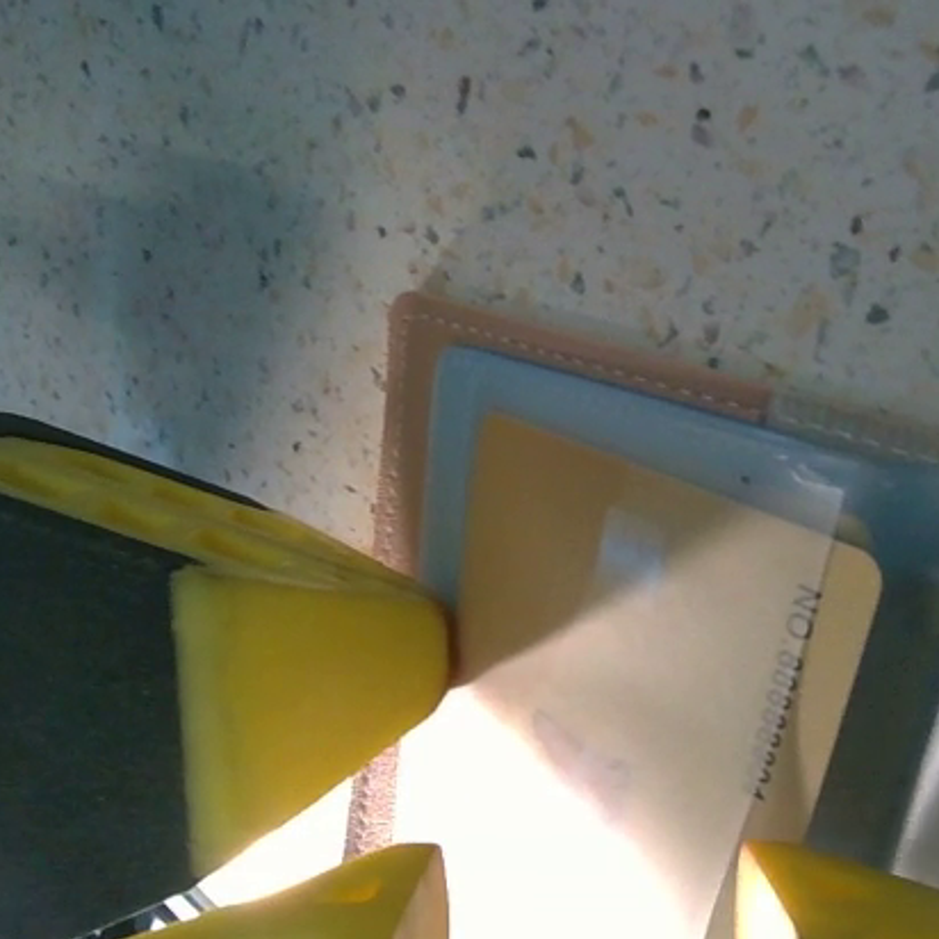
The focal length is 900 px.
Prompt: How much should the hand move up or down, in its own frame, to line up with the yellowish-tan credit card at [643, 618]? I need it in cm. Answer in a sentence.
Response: The TCP, moving up or down in the tool frame to center on the yellowish-tan credit card at [643, 618], needs to go 2.1cm up.

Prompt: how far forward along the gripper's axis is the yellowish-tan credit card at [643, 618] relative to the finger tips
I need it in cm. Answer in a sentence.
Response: For the fingertips to be even with the yellowish-tan credit card at [643, 618], the arm must advance 1.9cm.

